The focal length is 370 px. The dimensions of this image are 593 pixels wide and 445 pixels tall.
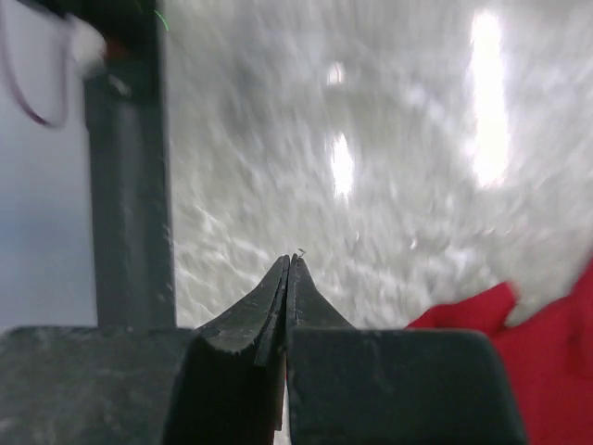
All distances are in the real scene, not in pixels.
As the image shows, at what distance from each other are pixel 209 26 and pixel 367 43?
173mm

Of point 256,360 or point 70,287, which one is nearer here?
point 256,360

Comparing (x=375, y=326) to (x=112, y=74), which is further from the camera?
(x=112, y=74)

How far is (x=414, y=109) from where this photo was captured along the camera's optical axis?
298 mm

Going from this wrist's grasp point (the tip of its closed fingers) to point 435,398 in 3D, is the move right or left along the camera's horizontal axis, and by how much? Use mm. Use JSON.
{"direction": "right", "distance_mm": 16}

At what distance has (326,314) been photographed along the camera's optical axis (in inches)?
3.46

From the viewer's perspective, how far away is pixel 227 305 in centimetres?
37.1

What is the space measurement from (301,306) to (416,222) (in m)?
0.227

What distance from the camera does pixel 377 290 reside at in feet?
1.021

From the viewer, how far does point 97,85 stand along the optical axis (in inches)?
17.18

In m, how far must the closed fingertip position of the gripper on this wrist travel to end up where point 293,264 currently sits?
0.014

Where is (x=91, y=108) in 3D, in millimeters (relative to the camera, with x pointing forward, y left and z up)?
(442, 260, 137)

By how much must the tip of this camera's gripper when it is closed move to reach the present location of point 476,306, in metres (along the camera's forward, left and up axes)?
(0.109, -0.129, -0.043)

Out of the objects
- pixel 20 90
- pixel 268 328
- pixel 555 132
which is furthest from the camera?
pixel 20 90

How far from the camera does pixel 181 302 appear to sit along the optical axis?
0.395 metres

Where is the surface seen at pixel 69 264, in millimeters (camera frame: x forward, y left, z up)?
(460, 298, -56)

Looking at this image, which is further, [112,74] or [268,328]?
[112,74]

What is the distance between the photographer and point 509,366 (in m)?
0.241

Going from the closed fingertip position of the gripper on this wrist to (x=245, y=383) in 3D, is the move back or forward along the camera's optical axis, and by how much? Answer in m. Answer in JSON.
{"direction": "back", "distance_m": 0.098}

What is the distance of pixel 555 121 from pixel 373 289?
18.6 cm

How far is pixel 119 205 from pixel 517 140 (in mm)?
408

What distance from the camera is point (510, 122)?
271 millimetres

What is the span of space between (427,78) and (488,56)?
0.151 ft

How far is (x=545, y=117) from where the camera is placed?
0.262 metres

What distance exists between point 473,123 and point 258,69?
0.204 metres

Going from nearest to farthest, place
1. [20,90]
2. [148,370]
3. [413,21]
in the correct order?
[148,370] → [413,21] → [20,90]

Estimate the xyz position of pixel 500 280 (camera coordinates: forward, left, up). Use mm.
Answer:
(275, -150, -46)
